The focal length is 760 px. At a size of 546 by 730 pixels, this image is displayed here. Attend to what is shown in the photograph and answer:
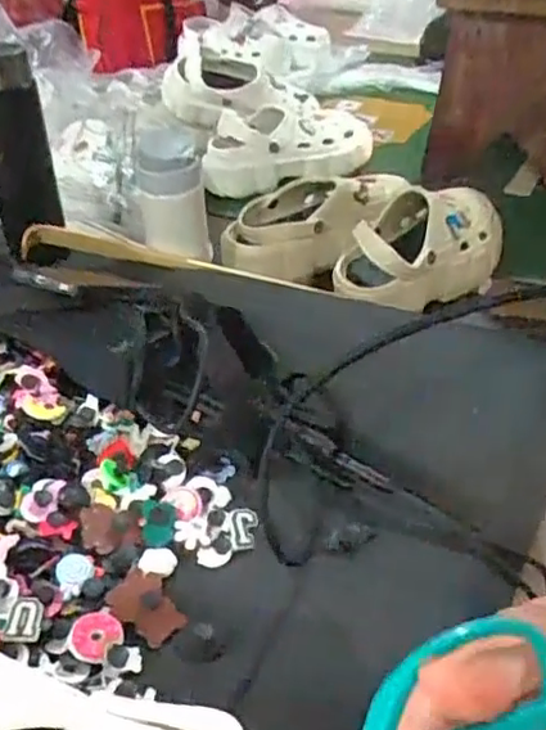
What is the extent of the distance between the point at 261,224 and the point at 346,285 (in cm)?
15.8

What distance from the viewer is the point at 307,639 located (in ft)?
1.41

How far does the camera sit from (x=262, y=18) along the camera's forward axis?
1.74 metres

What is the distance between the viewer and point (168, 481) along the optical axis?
507 mm

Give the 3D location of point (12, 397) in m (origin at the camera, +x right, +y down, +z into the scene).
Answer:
(-0.195, 0.025, 0.563)

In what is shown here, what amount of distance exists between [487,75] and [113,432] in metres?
0.87

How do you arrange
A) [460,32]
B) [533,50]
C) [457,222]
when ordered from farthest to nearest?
[460,32] > [533,50] > [457,222]

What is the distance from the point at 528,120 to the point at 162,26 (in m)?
0.90

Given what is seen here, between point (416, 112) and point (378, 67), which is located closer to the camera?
point (416, 112)

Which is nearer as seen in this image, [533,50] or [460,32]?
[533,50]

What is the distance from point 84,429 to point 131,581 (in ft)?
0.45

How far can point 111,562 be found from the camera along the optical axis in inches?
17.97

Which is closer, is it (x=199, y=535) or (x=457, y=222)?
(x=199, y=535)

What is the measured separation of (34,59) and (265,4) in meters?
0.83

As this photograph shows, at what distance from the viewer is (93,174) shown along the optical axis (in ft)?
3.25

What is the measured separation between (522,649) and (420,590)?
0.700ft

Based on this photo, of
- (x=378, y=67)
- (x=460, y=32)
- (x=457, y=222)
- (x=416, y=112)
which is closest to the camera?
(x=457, y=222)

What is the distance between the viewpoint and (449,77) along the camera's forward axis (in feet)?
3.88

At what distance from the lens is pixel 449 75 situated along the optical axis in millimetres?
1188

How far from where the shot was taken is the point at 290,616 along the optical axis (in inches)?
17.23

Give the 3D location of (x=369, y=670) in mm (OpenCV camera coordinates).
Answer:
(54, 171, 422)

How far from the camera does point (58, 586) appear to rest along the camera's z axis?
0.43 meters

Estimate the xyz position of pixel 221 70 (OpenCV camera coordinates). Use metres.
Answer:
(-0.084, -0.478, 1.238)
